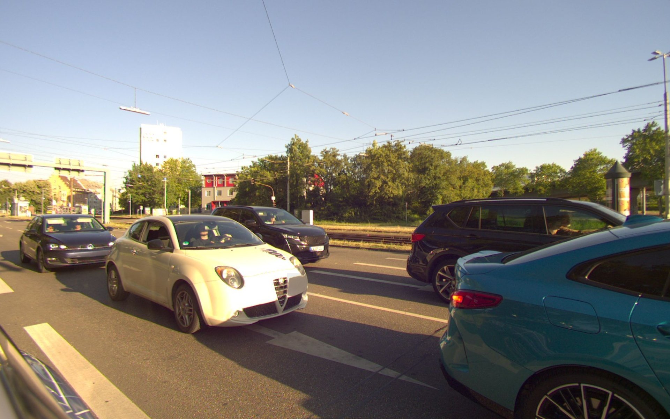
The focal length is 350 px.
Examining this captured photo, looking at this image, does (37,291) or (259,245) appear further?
(37,291)

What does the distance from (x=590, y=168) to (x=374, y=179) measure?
51.9 meters

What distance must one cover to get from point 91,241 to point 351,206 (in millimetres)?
44583

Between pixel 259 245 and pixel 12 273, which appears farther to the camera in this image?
pixel 12 273

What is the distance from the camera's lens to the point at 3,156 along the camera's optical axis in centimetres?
3225

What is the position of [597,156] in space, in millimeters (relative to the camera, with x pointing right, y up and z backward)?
(55558, 10539, -72295)

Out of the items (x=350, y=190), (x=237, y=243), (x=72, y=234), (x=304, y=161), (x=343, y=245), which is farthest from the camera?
(x=304, y=161)

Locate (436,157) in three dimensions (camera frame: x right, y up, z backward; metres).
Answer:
(14.18, 6.54, -46.33)

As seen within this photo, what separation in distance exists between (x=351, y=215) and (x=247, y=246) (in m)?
45.9

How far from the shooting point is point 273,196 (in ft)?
212

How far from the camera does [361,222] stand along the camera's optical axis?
4881 centimetres

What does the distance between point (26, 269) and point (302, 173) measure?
54.9m

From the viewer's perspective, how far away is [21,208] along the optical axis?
206 feet

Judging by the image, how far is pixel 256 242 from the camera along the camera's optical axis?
553 cm

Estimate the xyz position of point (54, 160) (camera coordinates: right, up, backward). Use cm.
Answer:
(-2776, 467, -3512)

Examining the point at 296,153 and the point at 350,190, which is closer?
the point at 350,190

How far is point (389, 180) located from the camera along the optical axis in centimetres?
4801

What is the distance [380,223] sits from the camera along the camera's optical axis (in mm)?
47745

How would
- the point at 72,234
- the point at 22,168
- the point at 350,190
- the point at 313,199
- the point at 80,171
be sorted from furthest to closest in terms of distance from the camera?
1. the point at 313,199
2. the point at 350,190
3. the point at 80,171
4. the point at 22,168
5. the point at 72,234

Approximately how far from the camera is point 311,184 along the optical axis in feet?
184

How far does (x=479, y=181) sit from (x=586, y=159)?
26.1m

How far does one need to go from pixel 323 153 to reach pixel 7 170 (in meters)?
38.8

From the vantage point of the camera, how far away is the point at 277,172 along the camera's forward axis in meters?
64.8
